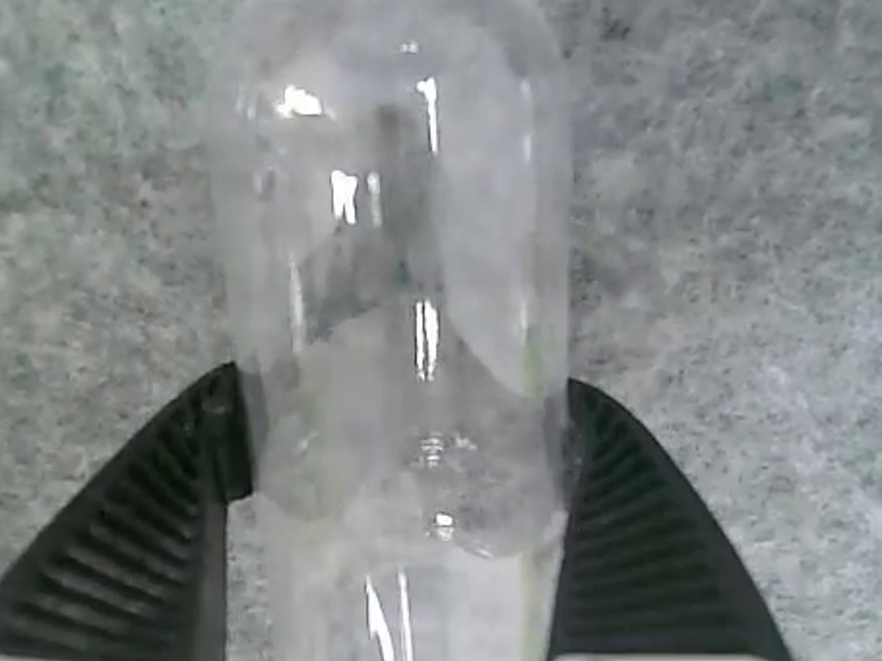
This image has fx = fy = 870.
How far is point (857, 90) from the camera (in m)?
0.12
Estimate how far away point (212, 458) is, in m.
0.11
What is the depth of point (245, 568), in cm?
14.7
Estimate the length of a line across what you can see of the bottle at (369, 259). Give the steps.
Physical span ≈ 5.2 cm
Endpoints: (223, 259), (567, 259)
Span in pixels = 567 − 223 = 344 px
